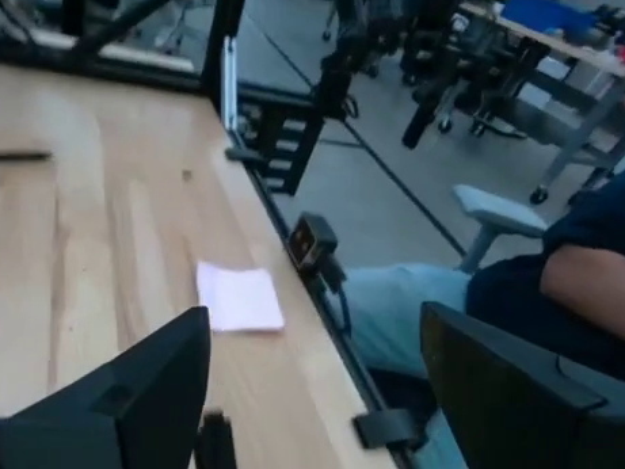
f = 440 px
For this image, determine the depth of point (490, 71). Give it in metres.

0.73m.

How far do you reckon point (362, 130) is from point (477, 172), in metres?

0.97m.

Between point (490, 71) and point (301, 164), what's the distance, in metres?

0.37m.

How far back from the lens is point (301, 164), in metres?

0.90m.

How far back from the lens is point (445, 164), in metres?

3.52m.

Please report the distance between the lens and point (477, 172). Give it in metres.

3.59m.

